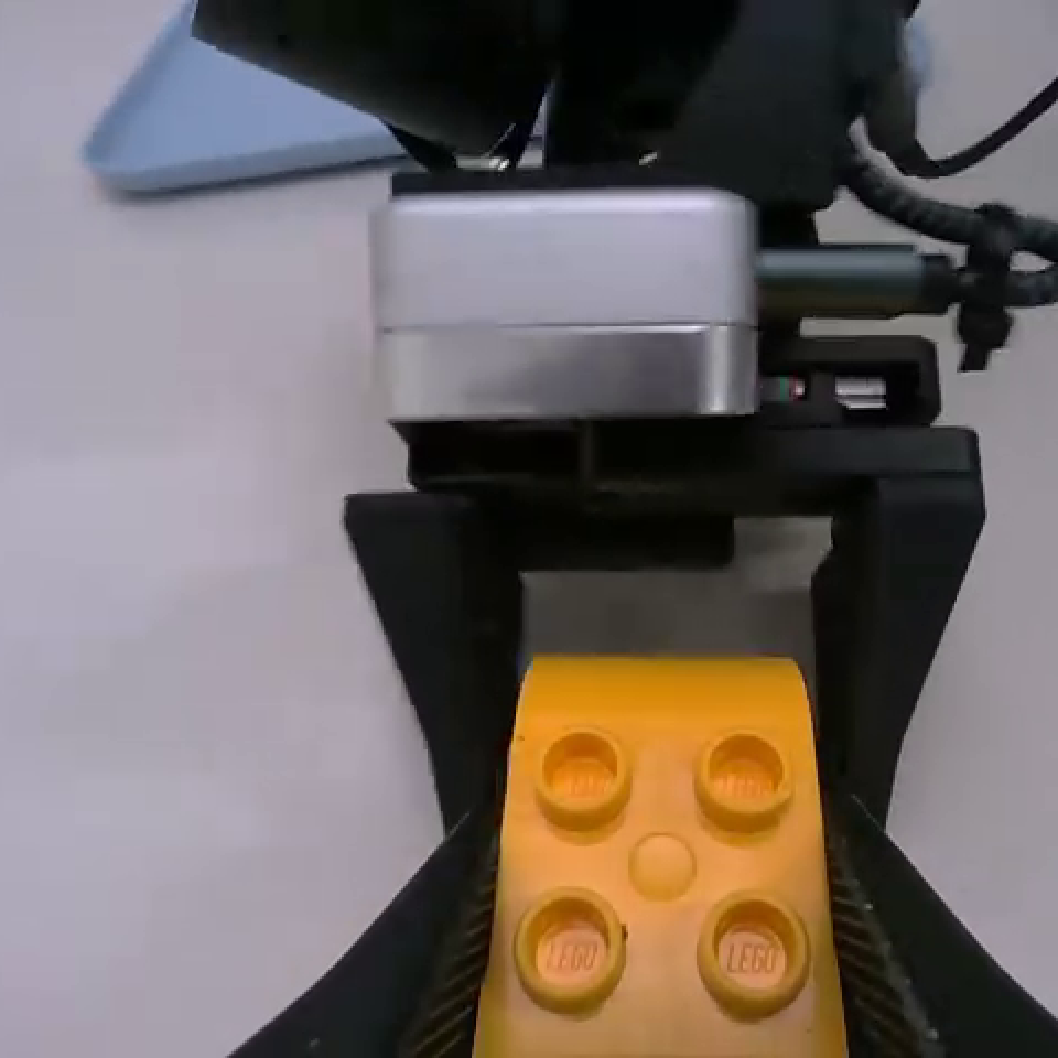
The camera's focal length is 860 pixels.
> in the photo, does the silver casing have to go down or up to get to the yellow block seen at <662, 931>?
down
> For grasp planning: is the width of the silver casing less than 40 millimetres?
yes
